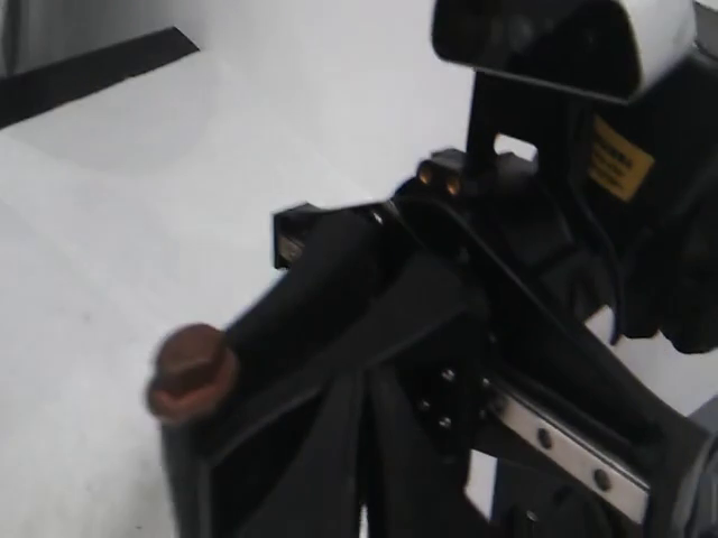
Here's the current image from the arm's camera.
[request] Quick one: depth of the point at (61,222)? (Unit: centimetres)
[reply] ~41.0 centimetres
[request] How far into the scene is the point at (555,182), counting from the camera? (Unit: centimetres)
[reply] ~17.0 centimetres
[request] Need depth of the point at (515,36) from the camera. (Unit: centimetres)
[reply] ~13.5 centimetres
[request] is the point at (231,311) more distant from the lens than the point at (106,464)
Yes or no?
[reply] Yes
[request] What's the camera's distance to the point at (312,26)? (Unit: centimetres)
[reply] ~53.9 centimetres
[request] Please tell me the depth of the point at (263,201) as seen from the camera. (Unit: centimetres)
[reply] ~53.0 centimetres
